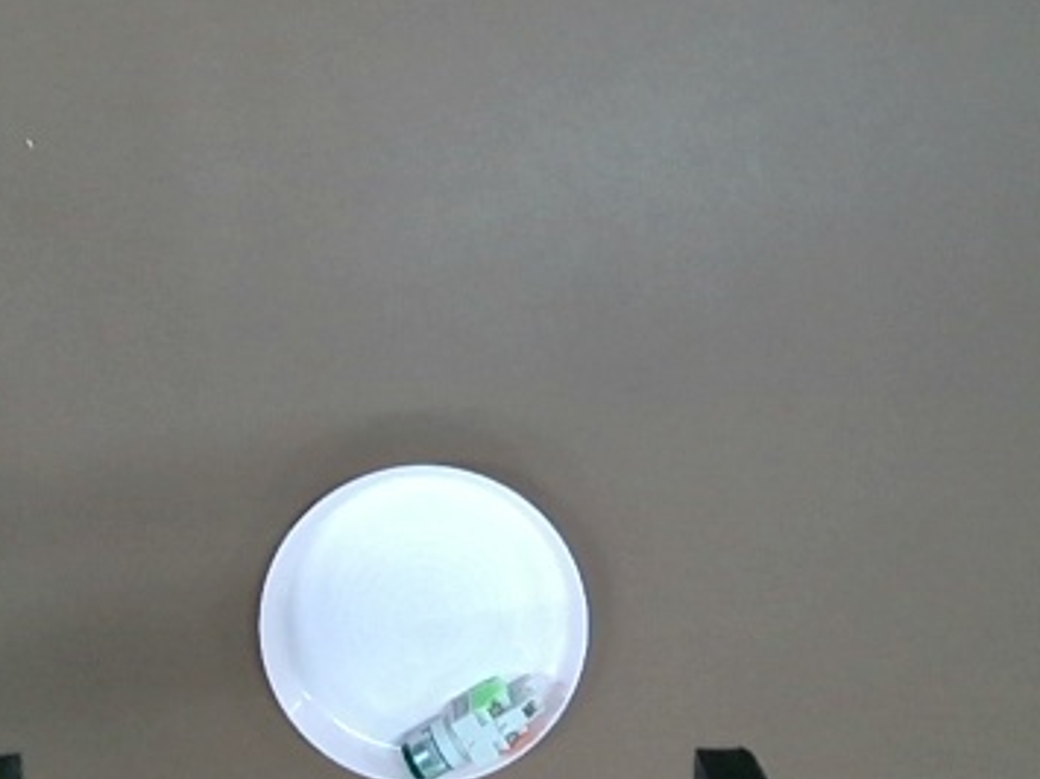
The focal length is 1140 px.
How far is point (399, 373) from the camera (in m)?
0.64
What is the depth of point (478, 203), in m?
0.64
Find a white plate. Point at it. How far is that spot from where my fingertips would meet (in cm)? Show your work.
Where the fingertips would meet: at (360, 774), depth ≈ 16.4 cm
White plate: at (423, 584), depth ≈ 64.6 cm
Ahead = object depth - fingertip depth = 64.6 - 16.4 = 48.2 cm
Right of the fingertips ≈ 0.4 cm
Down from the fingertips ≈ 6.7 cm
Total distance = √(ahead² + right² + down²) = √(48.2² + 0.4² + 6.7²) = 48.7 cm
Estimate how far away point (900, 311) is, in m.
0.64
